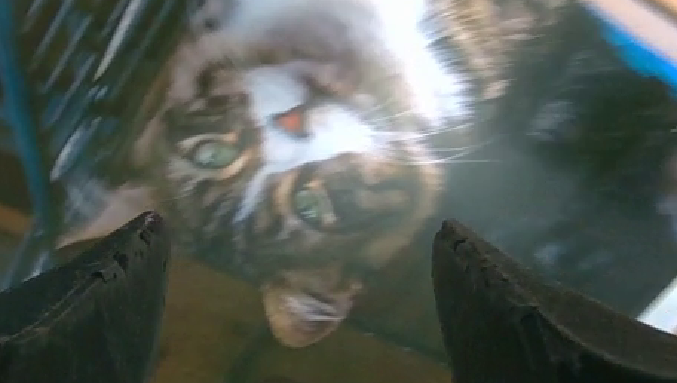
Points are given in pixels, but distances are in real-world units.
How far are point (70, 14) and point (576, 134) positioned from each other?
0.504 feet

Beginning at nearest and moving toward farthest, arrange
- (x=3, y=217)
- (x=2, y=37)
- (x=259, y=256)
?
(x=2, y=37)
(x=3, y=217)
(x=259, y=256)

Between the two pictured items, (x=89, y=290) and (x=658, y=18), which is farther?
(x=658, y=18)

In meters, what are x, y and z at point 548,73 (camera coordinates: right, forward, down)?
(0.062, 0.192, -0.035)

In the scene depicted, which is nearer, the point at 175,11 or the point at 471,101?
the point at 175,11

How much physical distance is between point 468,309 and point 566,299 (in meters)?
0.02

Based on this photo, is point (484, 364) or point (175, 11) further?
point (175, 11)

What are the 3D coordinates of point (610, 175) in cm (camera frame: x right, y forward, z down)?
(9.0, 21.6, -0.5)

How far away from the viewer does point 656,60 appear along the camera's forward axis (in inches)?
7.73

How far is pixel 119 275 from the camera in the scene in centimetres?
10.9

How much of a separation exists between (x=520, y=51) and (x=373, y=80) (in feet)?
0.14

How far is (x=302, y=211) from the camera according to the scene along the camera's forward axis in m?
0.20

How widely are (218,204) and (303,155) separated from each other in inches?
1.19

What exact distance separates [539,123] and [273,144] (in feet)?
0.27

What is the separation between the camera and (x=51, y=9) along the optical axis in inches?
6.23

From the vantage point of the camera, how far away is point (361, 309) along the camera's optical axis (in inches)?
8.98

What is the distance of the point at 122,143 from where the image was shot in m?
0.18

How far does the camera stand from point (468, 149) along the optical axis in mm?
201

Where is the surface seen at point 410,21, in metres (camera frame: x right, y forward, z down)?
(0.020, 0.177, -0.047)

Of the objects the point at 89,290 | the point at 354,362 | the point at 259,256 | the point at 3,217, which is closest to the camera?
the point at 89,290

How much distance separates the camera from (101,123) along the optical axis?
177 millimetres

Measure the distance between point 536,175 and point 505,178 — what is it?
10 mm

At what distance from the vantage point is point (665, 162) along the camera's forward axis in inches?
8.56
